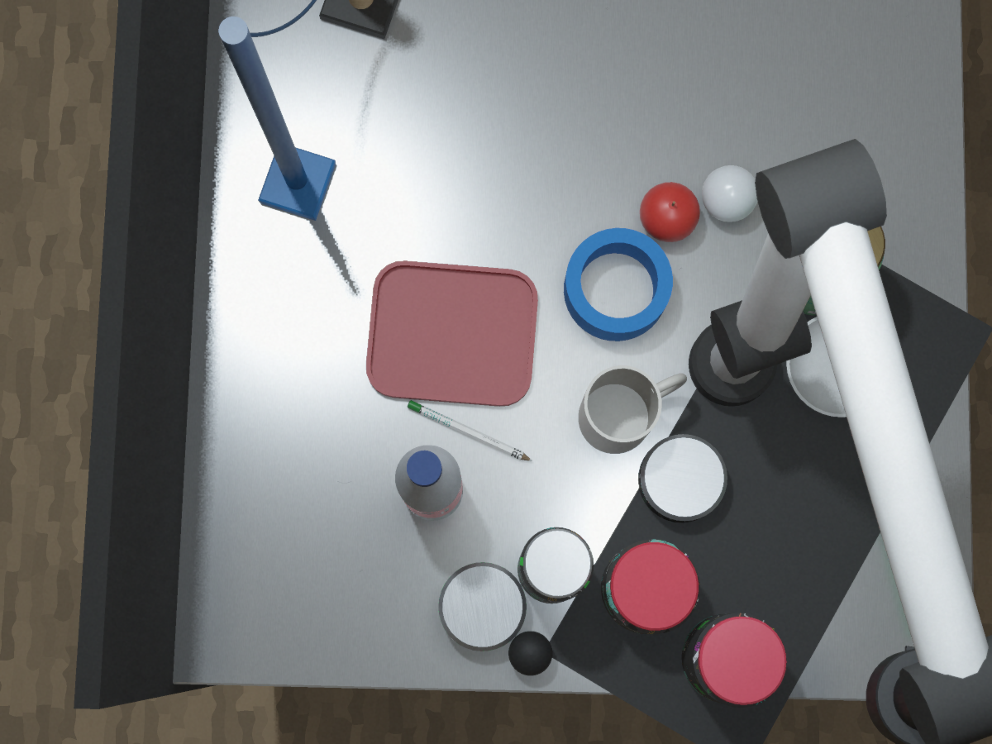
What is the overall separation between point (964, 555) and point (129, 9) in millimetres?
944

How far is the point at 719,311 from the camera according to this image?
4.773 feet

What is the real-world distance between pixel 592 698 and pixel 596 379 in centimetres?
107.0

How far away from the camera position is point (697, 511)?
1.594 metres

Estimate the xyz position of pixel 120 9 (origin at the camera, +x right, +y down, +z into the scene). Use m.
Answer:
(-0.318, -0.306, 1.388)

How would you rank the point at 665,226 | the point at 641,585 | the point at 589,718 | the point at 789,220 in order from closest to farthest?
the point at 789,220 < the point at 641,585 < the point at 665,226 < the point at 589,718

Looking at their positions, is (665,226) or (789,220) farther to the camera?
(665,226)

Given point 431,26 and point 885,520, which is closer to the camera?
point 885,520

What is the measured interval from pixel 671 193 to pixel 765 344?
265mm

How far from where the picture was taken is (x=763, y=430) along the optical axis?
1.642 m

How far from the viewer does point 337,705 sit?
8.172ft

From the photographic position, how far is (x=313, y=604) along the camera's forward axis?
161.4cm

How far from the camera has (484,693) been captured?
8.185ft

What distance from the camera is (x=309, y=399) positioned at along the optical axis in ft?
5.398

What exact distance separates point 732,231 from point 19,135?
1.403 metres

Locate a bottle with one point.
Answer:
[429,482]

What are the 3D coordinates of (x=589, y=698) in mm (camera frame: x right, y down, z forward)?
(142, 495, 2495)

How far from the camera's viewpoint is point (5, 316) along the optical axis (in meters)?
2.581
